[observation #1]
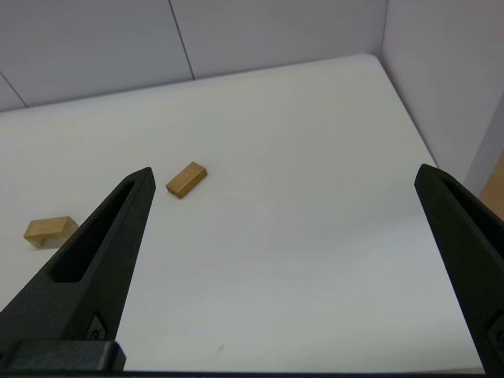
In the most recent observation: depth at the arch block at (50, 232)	45.9 centimetres
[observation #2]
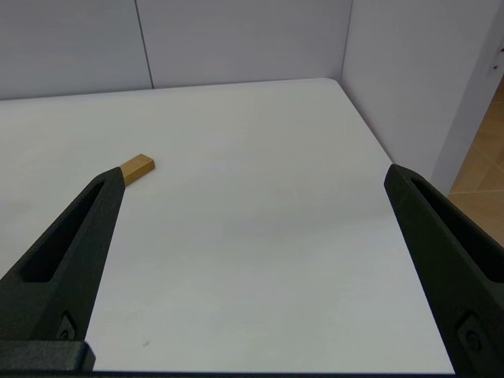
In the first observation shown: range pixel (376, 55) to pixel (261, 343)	57.5 centimetres
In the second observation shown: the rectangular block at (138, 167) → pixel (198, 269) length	18.5 centimetres
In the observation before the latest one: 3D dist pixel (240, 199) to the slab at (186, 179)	8.7 centimetres
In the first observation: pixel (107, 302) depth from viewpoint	8.5 centimetres
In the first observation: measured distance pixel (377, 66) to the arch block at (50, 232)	61.8 centimetres
